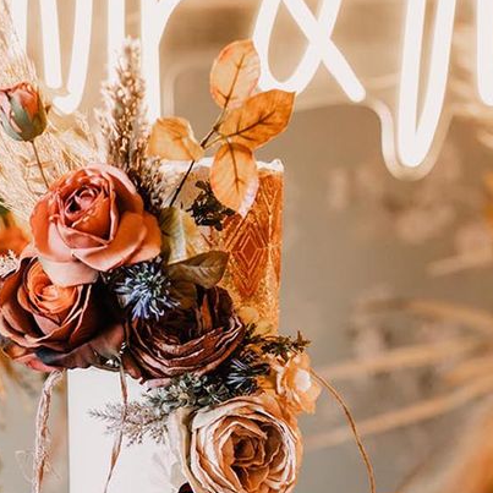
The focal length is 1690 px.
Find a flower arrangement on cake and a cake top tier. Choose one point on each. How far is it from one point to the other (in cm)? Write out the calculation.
Flower arrangement on cake: at (177, 398), depth ≈ 103.4 cm
Cake top tier: at (248, 242), depth ≈ 107.7 cm
Gap across the image ≈ 10.8 cm
Depth gap = 107.7 - 103.4 = 4.3 cm
Distance = √(gap across the image² + depth gap²) = √(10.8² + 4.3²) = 11.6 cm
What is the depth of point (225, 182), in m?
1.014
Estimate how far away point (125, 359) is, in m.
1.024
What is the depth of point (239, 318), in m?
1.039
